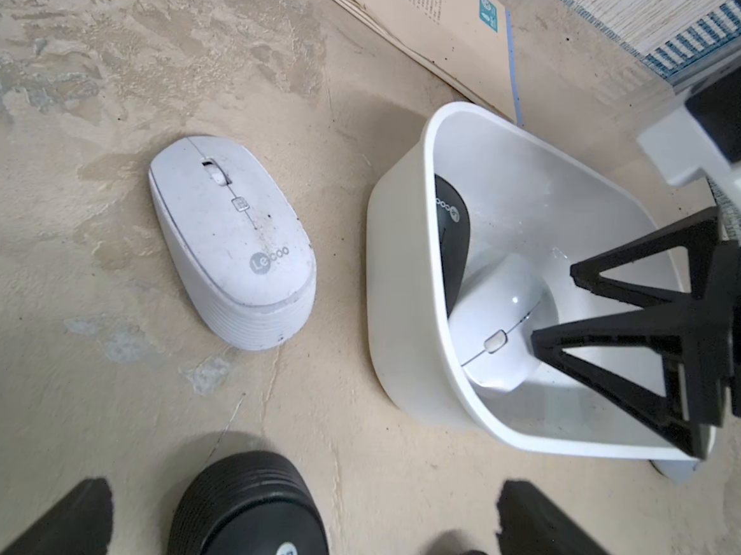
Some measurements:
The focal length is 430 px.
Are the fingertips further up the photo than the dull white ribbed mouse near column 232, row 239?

No.

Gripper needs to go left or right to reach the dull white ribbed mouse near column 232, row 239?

Left.

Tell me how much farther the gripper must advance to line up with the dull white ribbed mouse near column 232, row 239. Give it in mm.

99 millimetres.

